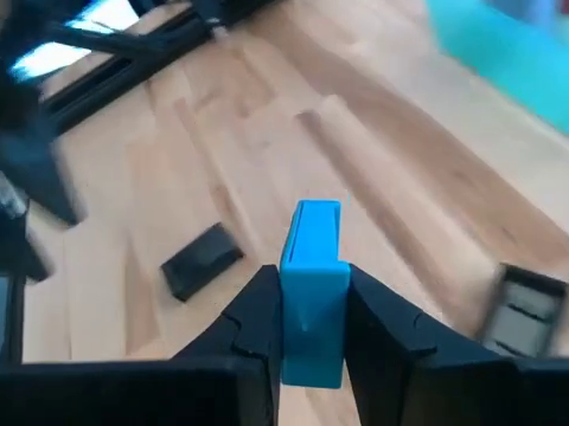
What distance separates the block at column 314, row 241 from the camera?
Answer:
About 10.2 cm.
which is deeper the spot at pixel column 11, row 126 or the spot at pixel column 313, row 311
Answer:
The spot at pixel column 11, row 126.
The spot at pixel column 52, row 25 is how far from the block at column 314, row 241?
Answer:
About 18.9 cm.
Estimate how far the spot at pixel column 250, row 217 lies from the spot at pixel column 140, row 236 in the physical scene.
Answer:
About 11.4 cm.
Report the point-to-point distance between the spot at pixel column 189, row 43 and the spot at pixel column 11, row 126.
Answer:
About 36.5 cm.
